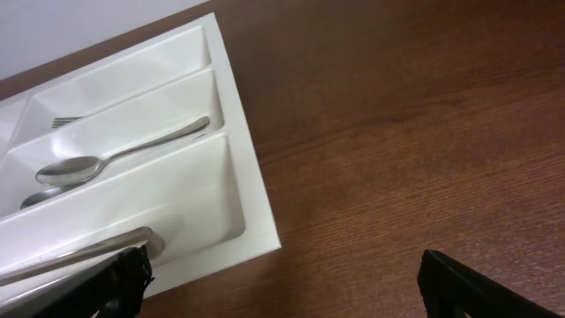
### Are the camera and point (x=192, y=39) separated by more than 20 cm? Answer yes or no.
yes

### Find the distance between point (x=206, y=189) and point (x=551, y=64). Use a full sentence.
Point (x=551, y=64) lies at a distance from point (x=206, y=189) of about 33.0 cm.

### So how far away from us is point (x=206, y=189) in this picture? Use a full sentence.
The distance from the camera to point (x=206, y=189) is 26.3 cm.

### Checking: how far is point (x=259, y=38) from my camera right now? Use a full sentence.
Looking through the camera, point (x=259, y=38) is about 40.7 cm away.

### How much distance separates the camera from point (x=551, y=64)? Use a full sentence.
From the viewpoint of this photo, point (x=551, y=64) is 25.4 cm away.

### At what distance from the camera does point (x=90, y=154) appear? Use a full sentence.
The camera sees point (x=90, y=154) at a depth of 32.6 cm.

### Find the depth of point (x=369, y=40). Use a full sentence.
Measured from the camera, point (x=369, y=40) is 34.1 cm away.

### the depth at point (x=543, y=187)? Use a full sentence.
Looking through the camera, point (x=543, y=187) is about 19.4 cm away.

